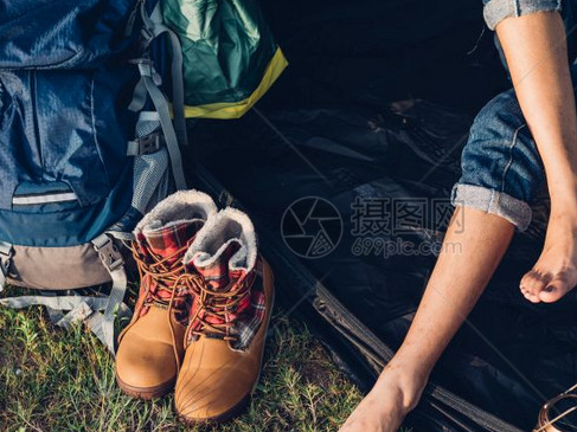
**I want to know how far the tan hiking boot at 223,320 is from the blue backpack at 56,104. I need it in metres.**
0.40 m

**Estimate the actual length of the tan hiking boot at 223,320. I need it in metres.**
0.31 m

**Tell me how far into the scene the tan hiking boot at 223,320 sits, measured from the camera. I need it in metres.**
1.68 m

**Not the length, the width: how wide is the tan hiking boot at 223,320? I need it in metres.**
0.11 m

